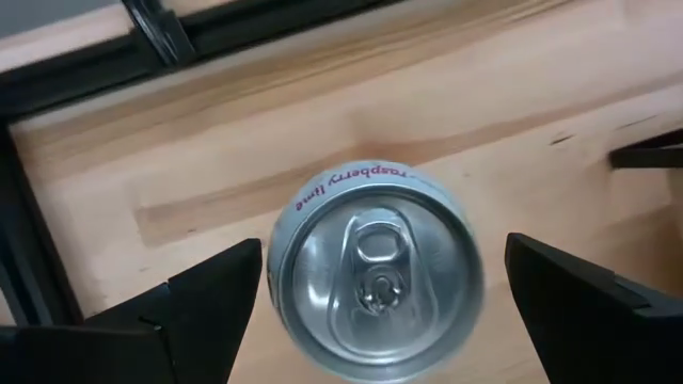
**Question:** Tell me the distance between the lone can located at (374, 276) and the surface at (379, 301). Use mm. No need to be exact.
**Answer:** The lone can located at (374, 276) and the surface at (379, 301) are 8 mm apart.

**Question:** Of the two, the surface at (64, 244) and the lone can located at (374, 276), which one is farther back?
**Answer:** As for the surface at (64, 244) and the lone can located at (374, 276), the farther away is the surface at (64, 244).

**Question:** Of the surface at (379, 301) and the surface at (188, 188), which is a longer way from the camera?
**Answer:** Given the surface at (379, 301) and the surface at (188, 188), the farther one from the lens is the surface at (188, 188).

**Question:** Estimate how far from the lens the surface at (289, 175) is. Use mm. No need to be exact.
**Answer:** Looking through the camera, the surface at (289, 175) is about 210 mm away.

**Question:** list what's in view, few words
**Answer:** drink can, wooden surface, black frame, gripper fingers

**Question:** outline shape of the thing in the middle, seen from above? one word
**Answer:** round

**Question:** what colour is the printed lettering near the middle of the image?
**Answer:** pinkish red

